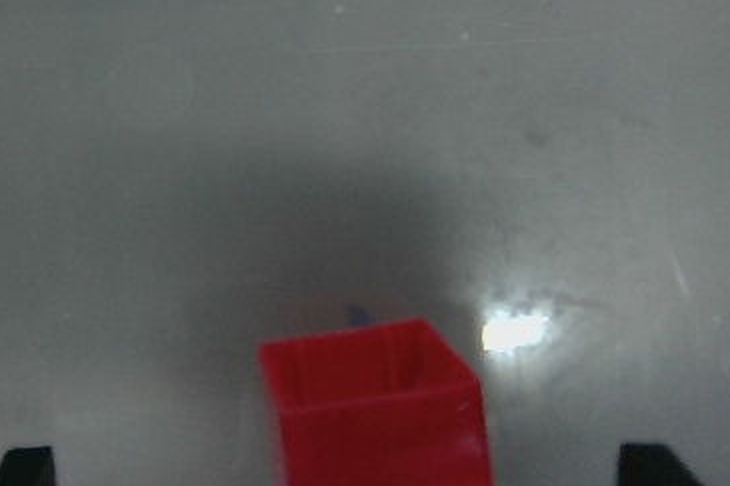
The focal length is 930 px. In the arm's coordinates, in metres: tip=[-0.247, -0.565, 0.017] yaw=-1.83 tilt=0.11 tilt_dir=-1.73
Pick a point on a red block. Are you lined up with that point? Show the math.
Red block: at (383, 473)
Spot straight below the gripper: (340, 457)
Gap right in the picture ≈ 0.002 m
Gap up in the picture ≈ 0.009 m
Picture right, in the arm's axes = (cos(yaw), sin(yaw)) = (cos(-1.83), sin(-1.83)) = (-0.256, -0.967)
Picture up, in the arm's axes = (-sin(yaw), cos(yaw)) = (0.967, -0.256)
Move = gap right × picture right + gap up × picture up = 0.002 × (-0.256, -0.967) + 0.009 × (0.967, -0.256) = (0.008, -0.004) m
Target = tip + move = (-0.247, -0.565) + (0.008, -0.004) = (-0.239, -0.569) m
Distance to move = √(0.008² + (-0.004)²) = 0.009 m
Lined up (within 0.02 m)? 0.009 < 0.02, so yes
